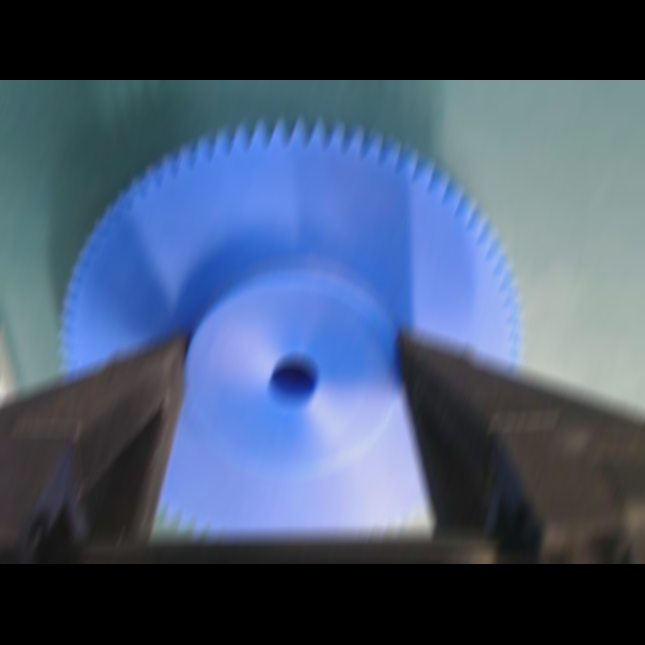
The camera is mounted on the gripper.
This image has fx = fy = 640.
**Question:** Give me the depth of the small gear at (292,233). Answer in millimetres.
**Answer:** Approx. 157 millimetres.

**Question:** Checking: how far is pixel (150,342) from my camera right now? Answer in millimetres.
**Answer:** Approx. 164 millimetres.

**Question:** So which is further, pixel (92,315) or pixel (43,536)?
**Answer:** Pixel (92,315).

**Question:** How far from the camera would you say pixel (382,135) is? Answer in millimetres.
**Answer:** Approx. 169 millimetres.

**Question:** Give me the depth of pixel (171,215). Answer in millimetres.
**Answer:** Approx. 155 millimetres.

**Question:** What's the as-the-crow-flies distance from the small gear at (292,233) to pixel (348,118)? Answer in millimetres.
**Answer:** Approx. 36 millimetres.

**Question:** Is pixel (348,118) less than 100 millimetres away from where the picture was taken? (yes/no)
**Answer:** No.

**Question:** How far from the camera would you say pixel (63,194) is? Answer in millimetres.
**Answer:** Approx. 176 millimetres.

